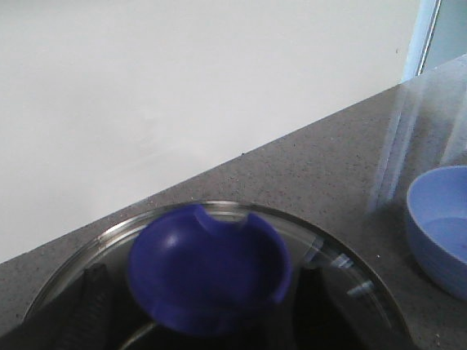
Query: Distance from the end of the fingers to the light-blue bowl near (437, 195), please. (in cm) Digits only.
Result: 37.3
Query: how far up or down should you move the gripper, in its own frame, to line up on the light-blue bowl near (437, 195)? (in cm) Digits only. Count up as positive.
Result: -8.6
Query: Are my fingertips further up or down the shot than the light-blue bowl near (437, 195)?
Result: down
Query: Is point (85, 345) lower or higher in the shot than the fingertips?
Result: lower
